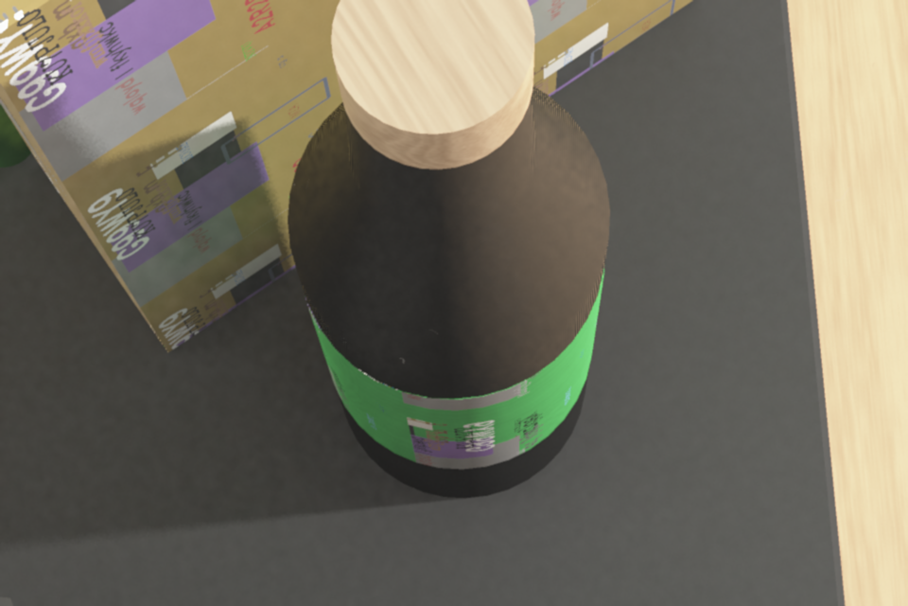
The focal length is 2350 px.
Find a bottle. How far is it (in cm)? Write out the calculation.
Pixel: (450, 244)
Edge pixels: (290, 249), (606, 249)
Apparent span = 606 − 290 = 316 px
True span ≈ 5.8 cm
Depth = focal length × true span ÷ apparent span = 2350 × 5.8 ÷ 316 = 43.1 cm
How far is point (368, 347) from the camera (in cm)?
42.9
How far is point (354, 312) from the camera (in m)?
0.423
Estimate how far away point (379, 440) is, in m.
0.522
